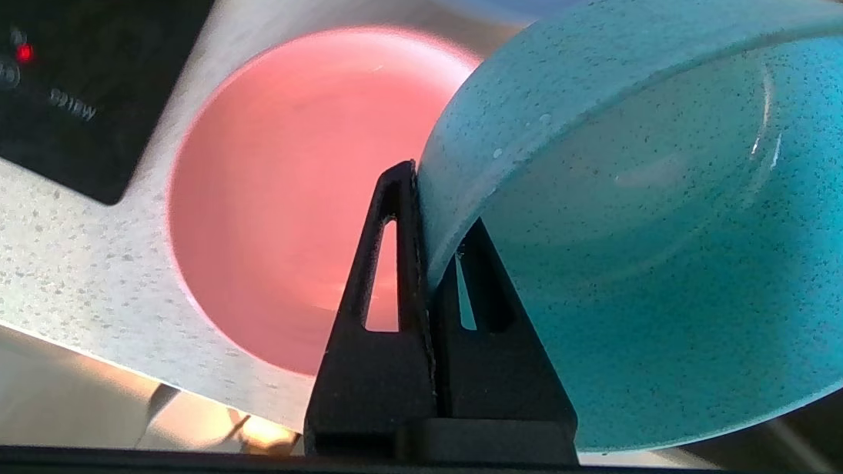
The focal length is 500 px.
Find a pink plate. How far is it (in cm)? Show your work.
Pixel: (323, 113)
Edge pixels: (214, 323), (369, 27)
Apparent size = √((369 − 214)² + (323 − 27)²) = 334 px
Actual size ≈ 17.7 cm
Depth = focal length × actual size / apparent size = 500 × 17.7 / 334 = 26.5 cm
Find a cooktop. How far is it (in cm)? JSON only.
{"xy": [39, 13], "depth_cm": 24.2}
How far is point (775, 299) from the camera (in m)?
0.16
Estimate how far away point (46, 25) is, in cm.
24.4
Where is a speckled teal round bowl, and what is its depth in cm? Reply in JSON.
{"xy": [700, 228], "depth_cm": 17.5}
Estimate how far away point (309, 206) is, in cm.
28.2
